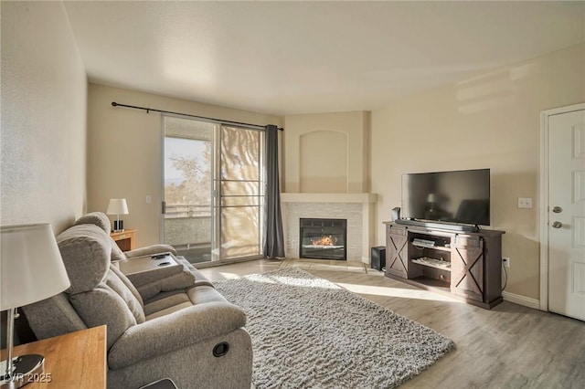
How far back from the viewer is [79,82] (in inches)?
115

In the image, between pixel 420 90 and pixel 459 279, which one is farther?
pixel 420 90

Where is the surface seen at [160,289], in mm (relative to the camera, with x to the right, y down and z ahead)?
(-1059, 766, 2168)

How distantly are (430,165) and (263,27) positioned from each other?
296cm

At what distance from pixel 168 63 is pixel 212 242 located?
2833 mm

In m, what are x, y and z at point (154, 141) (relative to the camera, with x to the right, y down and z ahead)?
(-2.10, -0.82, 4.12)

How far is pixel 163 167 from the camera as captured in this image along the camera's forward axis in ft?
13.9

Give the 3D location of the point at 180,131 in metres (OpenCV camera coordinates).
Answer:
(-1.84, -1.03, 4.45)

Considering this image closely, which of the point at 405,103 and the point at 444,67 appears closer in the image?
the point at 444,67

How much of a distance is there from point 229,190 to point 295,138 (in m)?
1.59

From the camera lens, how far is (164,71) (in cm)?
329

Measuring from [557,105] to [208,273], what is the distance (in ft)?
15.8

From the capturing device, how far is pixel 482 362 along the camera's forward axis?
2.00 metres

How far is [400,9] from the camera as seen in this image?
216 centimetres

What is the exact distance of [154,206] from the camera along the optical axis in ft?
13.5

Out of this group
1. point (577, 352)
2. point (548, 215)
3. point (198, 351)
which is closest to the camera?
point (198, 351)

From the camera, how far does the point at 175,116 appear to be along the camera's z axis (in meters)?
4.27

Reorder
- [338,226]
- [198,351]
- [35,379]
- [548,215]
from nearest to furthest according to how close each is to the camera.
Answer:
1. [35,379]
2. [198,351]
3. [548,215]
4. [338,226]

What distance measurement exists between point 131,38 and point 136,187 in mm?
2117

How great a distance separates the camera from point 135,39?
102 inches

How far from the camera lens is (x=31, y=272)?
755 mm

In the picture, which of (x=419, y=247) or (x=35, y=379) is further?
(x=419, y=247)

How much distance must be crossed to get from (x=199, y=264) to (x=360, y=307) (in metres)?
2.81
